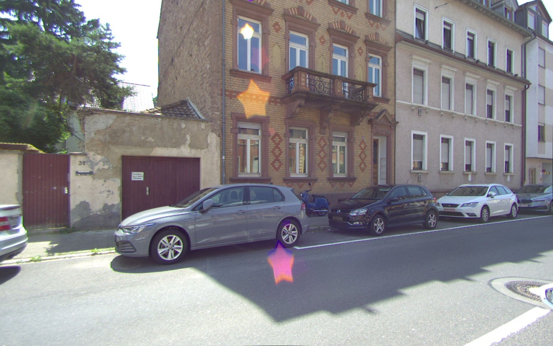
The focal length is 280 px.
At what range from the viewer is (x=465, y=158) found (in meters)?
17.6

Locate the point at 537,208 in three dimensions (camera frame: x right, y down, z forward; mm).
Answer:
(12286, 1541, 13446)

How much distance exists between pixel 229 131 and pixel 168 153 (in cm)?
220

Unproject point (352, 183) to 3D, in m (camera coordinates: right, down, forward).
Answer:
(3.36, 0.37, 12.87)

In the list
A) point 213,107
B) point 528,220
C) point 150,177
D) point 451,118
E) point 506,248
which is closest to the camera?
point 506,248

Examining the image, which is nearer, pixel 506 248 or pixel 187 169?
pixel 506 248

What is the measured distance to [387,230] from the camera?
8700 millimetres

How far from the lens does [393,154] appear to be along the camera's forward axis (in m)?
14.1

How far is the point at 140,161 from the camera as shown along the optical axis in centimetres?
877

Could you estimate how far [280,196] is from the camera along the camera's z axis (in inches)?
261

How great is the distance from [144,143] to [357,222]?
6.70 m

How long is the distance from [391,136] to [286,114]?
6238mm

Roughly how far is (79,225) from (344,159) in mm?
10082

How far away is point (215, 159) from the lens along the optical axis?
32.0 ft

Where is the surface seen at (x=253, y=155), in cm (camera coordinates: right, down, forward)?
(-99, -73, 1098)

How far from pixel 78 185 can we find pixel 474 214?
43.0 ft

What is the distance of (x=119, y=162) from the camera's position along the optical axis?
8.48 metres

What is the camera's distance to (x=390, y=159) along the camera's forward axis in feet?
46.1

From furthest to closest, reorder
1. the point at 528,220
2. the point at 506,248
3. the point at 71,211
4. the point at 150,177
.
1. the point at 528,220
2. the point at 150,177
3. the point at 71,211
4. the point at 506,248

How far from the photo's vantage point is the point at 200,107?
34.2ft

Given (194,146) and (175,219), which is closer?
(175,219)

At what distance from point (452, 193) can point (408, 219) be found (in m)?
4.50

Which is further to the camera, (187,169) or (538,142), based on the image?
(538,142)
